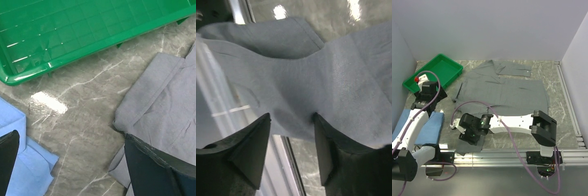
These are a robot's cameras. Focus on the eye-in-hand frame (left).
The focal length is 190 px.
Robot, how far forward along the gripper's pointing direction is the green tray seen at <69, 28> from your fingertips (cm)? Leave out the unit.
22.0
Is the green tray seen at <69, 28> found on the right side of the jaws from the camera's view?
no
